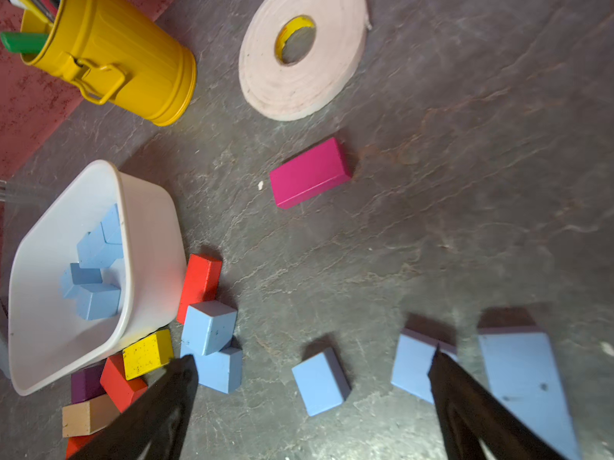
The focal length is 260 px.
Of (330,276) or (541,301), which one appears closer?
(541,301)

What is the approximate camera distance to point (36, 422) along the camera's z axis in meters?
0.390

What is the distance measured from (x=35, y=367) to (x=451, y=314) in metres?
0.428

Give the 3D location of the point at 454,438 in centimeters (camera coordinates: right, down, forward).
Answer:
(4.7, 6.2, 8.3)

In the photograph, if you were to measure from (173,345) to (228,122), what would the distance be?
218mm

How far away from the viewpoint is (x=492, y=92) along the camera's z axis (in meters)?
0.153

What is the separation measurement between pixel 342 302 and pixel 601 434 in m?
0.137

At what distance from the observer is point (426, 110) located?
0.557ft

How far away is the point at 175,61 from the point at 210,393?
0.307 meters

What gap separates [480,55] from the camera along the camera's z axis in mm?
158

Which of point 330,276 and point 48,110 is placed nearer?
point 330,276

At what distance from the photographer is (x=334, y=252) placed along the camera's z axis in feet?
0.630

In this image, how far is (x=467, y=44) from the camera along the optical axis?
0.530ft

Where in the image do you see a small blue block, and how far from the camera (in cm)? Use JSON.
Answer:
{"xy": [321, 382], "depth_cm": 17.3}

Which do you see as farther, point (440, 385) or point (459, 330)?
point (459, 330)

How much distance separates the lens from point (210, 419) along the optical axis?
23.3 centimetres

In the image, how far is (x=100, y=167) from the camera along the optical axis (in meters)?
0.243

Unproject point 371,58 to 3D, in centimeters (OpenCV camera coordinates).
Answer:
(4.9, -12.0, 19.2)
